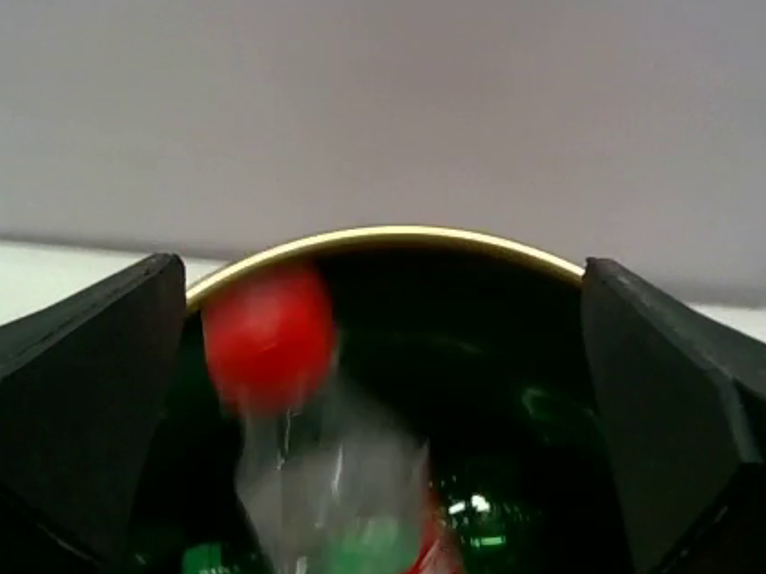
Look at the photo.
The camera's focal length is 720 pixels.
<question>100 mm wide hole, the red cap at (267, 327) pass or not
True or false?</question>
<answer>True.</answer>
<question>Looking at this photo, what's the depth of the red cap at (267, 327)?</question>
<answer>Around 10.0 in.</answer>
